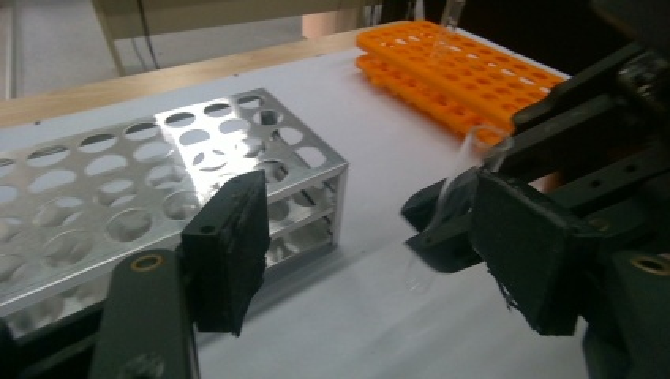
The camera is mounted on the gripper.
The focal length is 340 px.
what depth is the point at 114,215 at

153 mm

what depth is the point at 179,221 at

154 mm

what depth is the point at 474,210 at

102 mm

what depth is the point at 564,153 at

141 mm

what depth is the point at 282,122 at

214 mm

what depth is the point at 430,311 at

209 mm

